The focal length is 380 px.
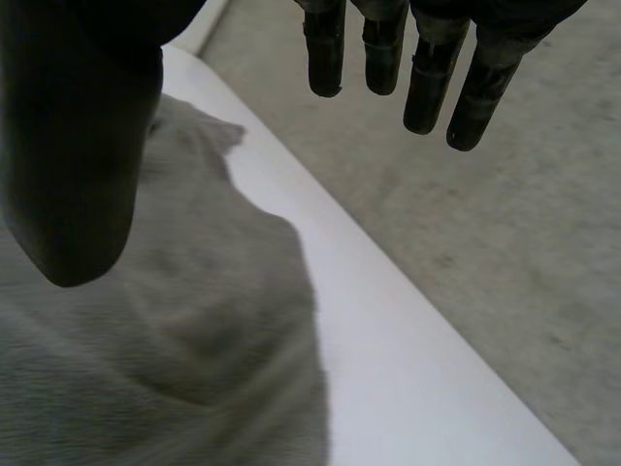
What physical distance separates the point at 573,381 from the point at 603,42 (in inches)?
20.01

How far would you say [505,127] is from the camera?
0.623 metres

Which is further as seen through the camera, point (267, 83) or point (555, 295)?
point (267, 83)

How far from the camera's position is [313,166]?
2.664 feet

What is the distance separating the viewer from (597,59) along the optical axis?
0.557 m

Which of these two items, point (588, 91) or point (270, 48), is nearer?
point (588, 91)

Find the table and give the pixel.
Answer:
(388, 360)

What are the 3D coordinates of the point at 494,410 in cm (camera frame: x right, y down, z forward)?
(26.7, 25.7, 54.0)

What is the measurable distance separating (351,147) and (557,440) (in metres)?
0.607

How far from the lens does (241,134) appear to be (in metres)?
0.715

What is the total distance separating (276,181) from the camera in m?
0.666

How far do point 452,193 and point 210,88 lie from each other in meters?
0.548

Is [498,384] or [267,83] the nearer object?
[498,384]

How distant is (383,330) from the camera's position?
1.689 feet

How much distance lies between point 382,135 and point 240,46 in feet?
1.440

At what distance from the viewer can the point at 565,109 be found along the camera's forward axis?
0.579 meters

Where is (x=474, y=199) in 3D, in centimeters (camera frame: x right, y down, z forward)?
(28.6, -5.2, 65.0)

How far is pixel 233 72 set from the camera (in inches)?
36.38

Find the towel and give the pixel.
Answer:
(176, 360)
